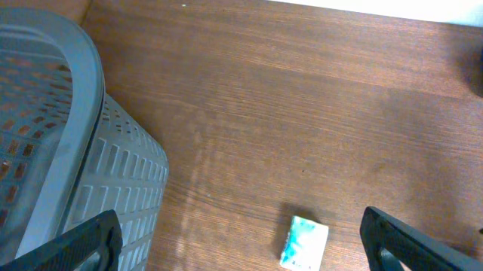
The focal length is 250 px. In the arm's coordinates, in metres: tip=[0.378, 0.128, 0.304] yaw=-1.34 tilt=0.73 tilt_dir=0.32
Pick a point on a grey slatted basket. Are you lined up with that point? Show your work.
Grey slatted basket: pixel (84, 161)
Spot straight below the gripper: (257, 209)
Offset right in the image ≈ -0.102 m
Offset up in the image ≈ 0.032 m
Image right, in the arm's axes = (cos(yaw), sin(yaw)) = (cos(-1.34), sin(-1.34)) = (0.229, -0.973)
Image up, in the arm's axes = (-sin(yaw), cos(yaw)) = (0.973, 0.229)
Move = offset right × image right + offset up × image up = -0.102 × (0.229, -0.973) + 0.032 × (0.973, 0.229) = (0.008, 0.107) m
New position = tip + move = (0.378, 0.128) + (0.008, 0.107) = (0.386, 0.235) m
Length of the move = √(0.008² + 0.107²) = 0.107 m
Lined up (within 0.02 m)? 0.107 ≥ 0.02, so no
